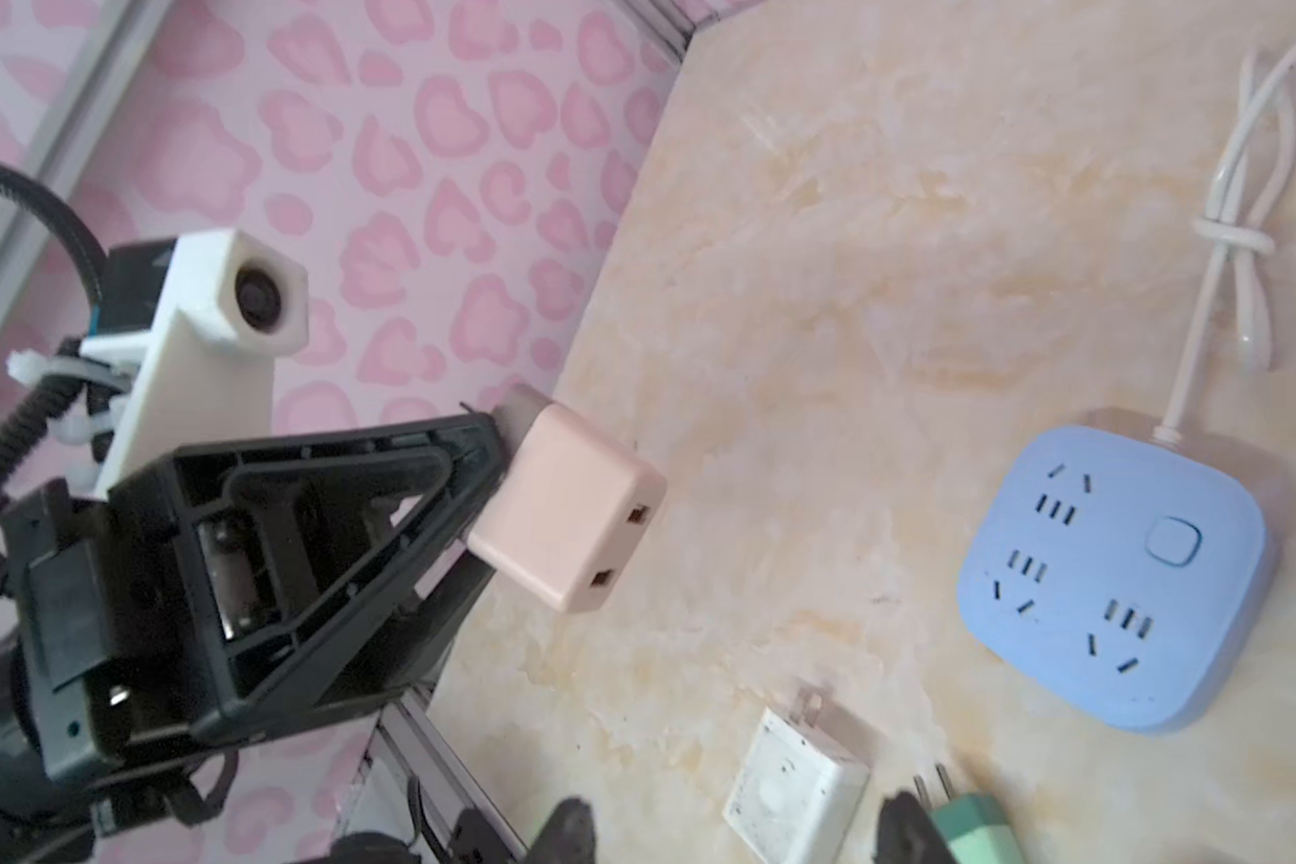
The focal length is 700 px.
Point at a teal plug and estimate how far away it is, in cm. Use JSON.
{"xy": [969, 819], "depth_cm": 27.9}
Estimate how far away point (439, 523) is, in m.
0.171
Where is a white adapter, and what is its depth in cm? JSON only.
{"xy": [802, 780], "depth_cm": 33.0}
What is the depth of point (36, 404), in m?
0.201
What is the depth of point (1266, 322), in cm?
28.7
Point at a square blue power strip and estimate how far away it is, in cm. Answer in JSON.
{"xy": [1116, 571], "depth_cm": 26.8}
